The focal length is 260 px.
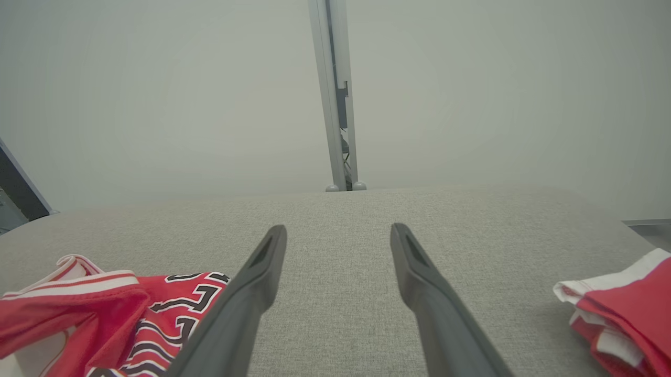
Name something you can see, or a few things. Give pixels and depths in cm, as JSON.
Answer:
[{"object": "garment", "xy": [105, 309], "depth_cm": 18.7}]

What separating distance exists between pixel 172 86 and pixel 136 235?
43.8 cm

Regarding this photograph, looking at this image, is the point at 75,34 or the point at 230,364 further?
the point at 75,34

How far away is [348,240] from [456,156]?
49.6cm

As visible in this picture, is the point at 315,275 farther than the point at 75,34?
No

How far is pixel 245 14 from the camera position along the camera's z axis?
1.769ft

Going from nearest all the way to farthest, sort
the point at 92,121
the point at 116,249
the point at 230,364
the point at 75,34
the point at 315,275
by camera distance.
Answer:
the point at 230,364 → the point at 315,275 → the point at 116,249 → the point at 75,34 → the point at 92,121

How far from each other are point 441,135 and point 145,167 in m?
0.82

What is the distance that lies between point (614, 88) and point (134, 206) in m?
1.04

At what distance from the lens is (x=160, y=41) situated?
1.879 feet

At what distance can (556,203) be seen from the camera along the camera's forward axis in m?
0.34

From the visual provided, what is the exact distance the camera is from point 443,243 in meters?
0.28

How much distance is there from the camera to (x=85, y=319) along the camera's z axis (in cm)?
18.1

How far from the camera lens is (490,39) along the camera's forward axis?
52.2cm

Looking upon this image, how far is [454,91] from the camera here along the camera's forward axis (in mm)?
582

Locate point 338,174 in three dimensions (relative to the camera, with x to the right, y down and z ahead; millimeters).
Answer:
(11, -99, 725)

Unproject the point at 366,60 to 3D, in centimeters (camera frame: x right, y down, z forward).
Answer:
(7.1, -33.1, 57.0)

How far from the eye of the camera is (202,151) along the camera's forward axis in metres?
0.71
